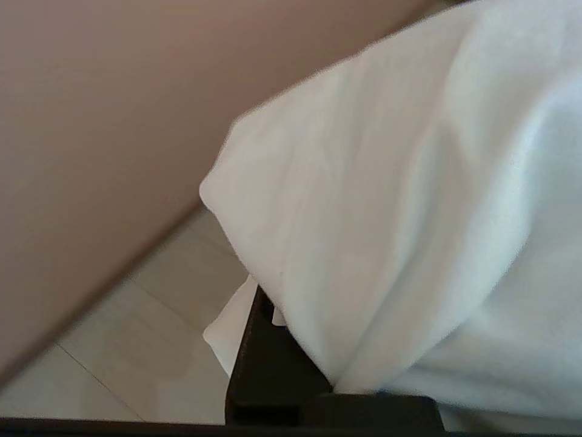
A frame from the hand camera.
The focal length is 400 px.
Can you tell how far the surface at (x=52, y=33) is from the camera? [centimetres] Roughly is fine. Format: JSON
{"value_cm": 52}
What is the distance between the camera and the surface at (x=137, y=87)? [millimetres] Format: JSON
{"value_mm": 679}
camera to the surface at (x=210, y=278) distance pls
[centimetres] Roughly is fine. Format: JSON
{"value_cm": 92}
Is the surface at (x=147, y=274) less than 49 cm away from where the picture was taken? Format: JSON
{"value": false}
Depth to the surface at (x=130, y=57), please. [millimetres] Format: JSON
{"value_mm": 639}
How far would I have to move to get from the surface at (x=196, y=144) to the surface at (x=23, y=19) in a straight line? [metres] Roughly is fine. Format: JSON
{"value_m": 0.43}
